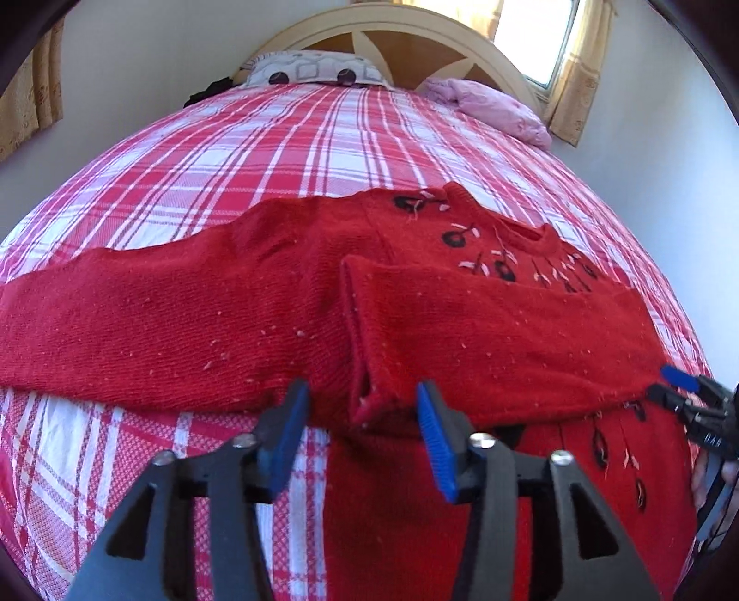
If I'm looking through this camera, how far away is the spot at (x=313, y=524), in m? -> 0.092 m
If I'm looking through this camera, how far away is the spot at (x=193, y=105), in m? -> 0.542 m
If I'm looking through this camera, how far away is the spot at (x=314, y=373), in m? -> 0.127 m
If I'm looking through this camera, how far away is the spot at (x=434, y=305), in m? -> 0.154 m
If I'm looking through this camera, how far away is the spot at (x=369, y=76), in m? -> 0.853 m
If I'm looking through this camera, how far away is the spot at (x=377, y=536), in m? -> 0.088 m
